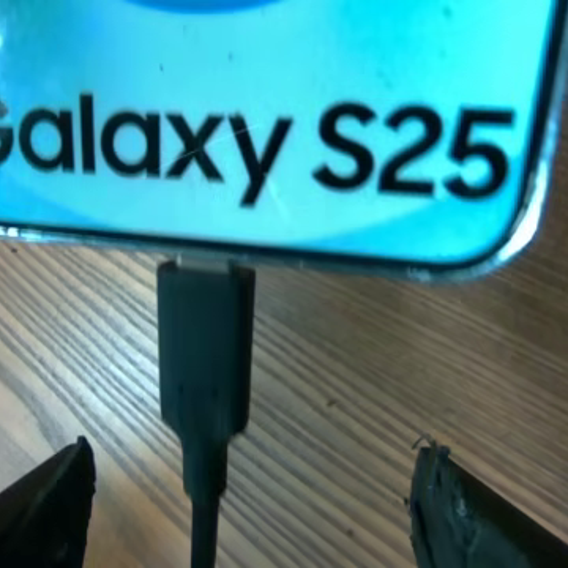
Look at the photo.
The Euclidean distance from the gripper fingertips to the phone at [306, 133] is 66 millimeters.
